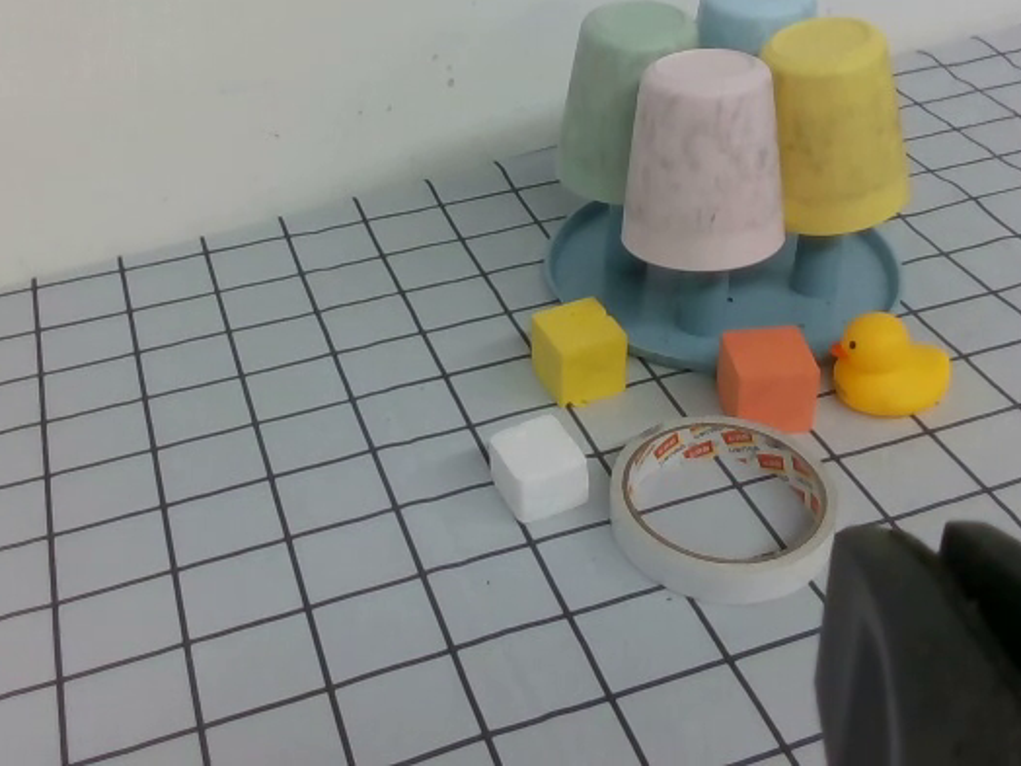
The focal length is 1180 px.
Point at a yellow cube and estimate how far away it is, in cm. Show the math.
Location: (575, 338)
Opposite edges: (566, 304), (593, 399)
Size in the image = sqrt((593 - 566)^2 + (399 - 304)^2) = 99 px
Physical size: about 4.6 cm
Depth = focal length * physical size / size in the image = 1180 * 4.6 / 99 = 54.8 cm
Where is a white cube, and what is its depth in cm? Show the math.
Location: (536, 459)
Opposite edges: (522, 424), (555, 514)
Size in the image = sqrt((555 - 522)^2 + (514 - 424)^2) = 96 px
Physical size: about 4.0 cm
Depth = focal length * physical size / size in the image = 1180 * 4.0 / 96 = 49.2 cm
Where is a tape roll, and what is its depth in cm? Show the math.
Location: (696, 575)
Opposite edges: (610, 510), (834, 510)
Size in the image = 834 - 610 = 224 px
Physical size: about 8.9 cm
Depth = focal length * physical size / size in the image = 1180 * 8.9 / 224 = 46.9 cm
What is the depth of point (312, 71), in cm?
66.1
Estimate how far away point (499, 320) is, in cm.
60.6
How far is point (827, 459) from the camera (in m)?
0.52
